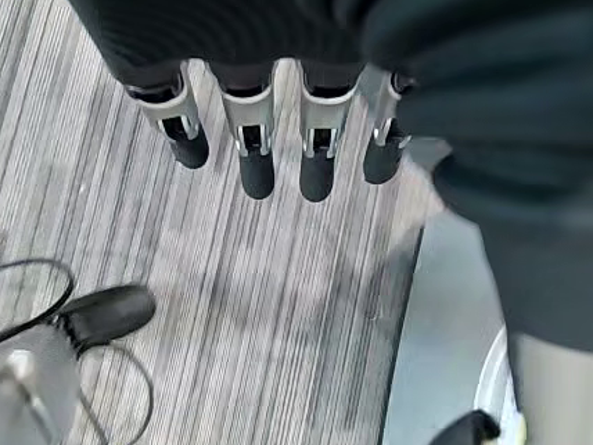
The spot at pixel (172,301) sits 536mm from the camera.
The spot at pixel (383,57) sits 67mm from the camera.
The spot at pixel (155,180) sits 548mm from the camera.
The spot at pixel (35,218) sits 490mm from the camera.
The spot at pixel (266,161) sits 173mm from the camera.
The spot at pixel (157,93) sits 123mm from the camera.
